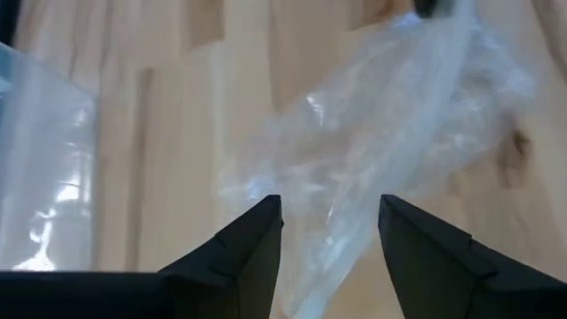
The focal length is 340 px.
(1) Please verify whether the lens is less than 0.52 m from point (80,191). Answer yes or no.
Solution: Yes.
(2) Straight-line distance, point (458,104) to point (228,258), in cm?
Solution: 16.4
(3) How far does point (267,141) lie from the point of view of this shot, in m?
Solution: 0.222
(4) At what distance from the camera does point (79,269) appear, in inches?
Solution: 10.3
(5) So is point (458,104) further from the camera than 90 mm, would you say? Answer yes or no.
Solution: Yes.
